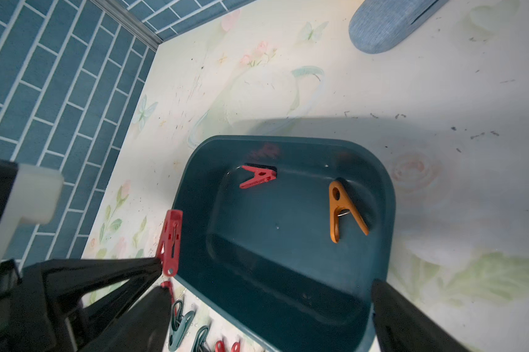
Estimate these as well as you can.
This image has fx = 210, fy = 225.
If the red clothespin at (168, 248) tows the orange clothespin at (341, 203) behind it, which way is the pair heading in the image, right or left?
Left.

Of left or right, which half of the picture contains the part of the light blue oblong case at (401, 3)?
Right.

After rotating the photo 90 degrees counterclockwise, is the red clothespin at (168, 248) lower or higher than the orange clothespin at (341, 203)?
Lower.

